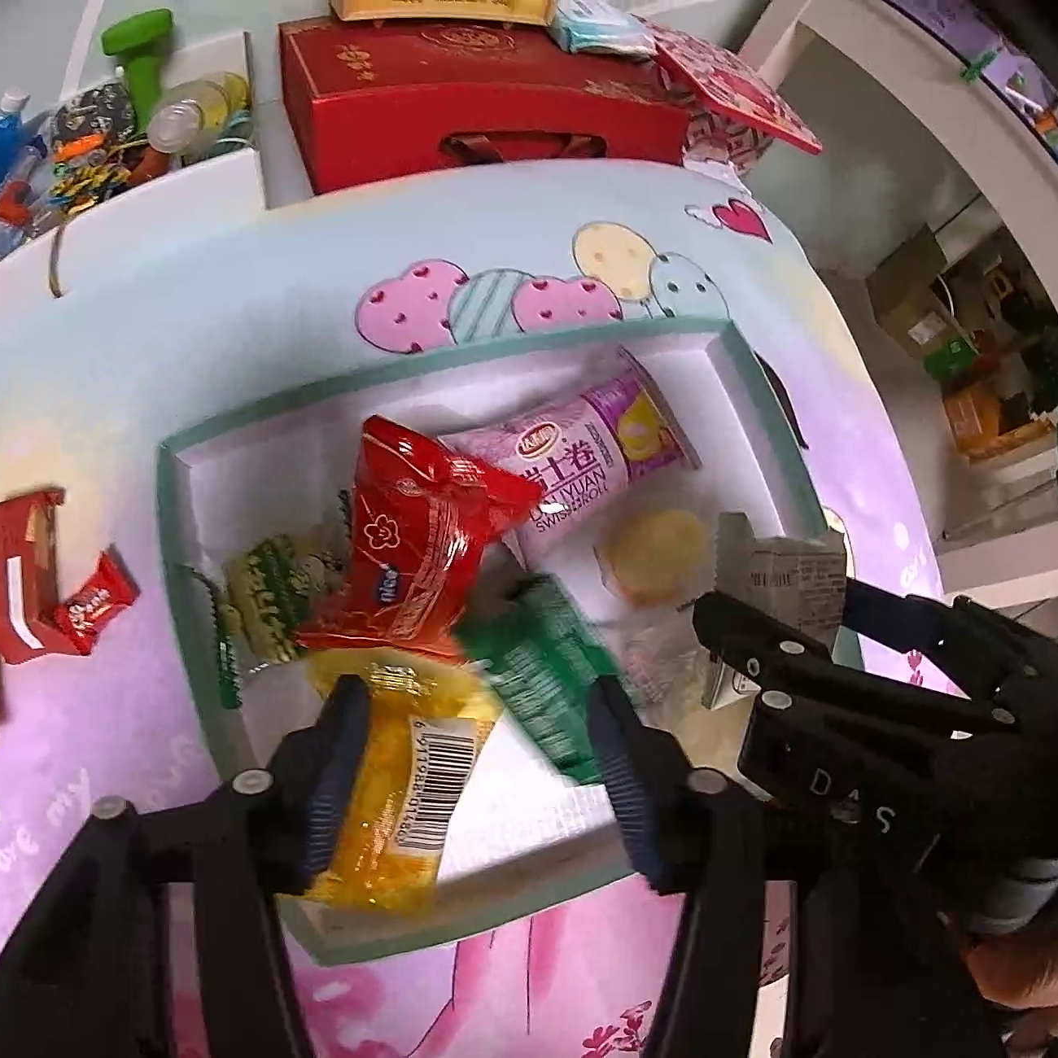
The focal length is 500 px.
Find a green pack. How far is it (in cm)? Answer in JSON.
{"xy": [542, 674], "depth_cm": 16.7}
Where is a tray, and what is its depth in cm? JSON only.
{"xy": [762, 389], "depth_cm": 21.9}
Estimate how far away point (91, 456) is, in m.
0.190
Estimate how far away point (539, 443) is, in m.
0.183
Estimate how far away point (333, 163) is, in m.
0.252
